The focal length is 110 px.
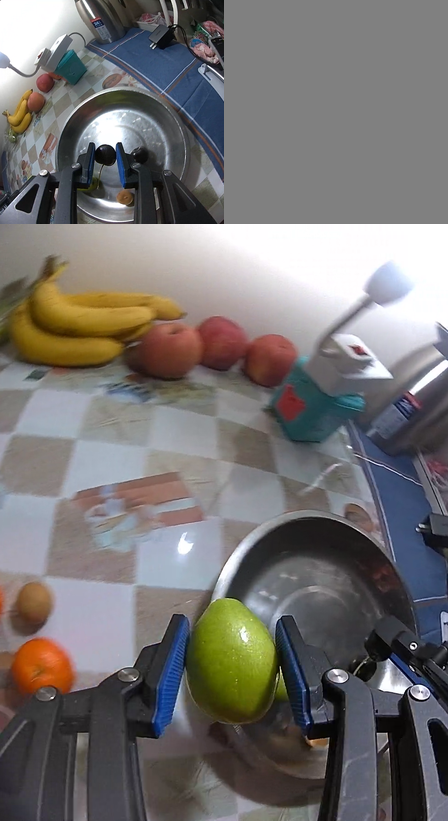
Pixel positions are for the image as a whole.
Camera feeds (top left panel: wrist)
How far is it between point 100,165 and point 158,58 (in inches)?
10.87

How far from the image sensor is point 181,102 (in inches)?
6.45

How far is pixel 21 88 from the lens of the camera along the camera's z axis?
1.132ft

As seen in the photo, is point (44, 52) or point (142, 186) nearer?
point (142, 186)

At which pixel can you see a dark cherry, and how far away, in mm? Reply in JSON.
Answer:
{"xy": [105, 154], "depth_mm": 109}

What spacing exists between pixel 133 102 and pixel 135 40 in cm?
24.8

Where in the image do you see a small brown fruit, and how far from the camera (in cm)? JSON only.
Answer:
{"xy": [125, 196], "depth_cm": 11.7}

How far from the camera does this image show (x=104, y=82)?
255 millimetres

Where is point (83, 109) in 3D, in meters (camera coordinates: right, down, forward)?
(-0.058, -0.005, 0.209)

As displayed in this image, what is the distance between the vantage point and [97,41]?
36.6 cm

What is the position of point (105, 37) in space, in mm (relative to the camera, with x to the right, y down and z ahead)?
(-20, -279, 321)

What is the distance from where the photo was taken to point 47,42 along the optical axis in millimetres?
305

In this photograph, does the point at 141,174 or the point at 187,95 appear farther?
the point at 187,95

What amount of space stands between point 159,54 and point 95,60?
0.653 ft

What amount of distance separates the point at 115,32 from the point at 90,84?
233mm

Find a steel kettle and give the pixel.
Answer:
(103, 19)

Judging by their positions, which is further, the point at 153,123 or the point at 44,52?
the point at 44,52

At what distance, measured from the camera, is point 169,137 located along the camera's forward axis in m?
0.143

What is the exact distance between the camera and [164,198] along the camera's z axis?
48 millimetres

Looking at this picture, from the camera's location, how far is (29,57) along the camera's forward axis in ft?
0.984
